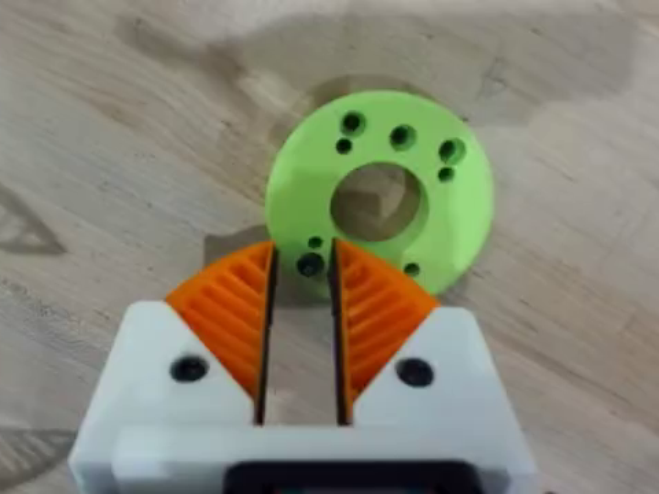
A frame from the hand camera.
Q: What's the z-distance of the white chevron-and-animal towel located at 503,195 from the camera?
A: not in view
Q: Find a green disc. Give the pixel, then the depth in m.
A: 459,221, 0.200 m
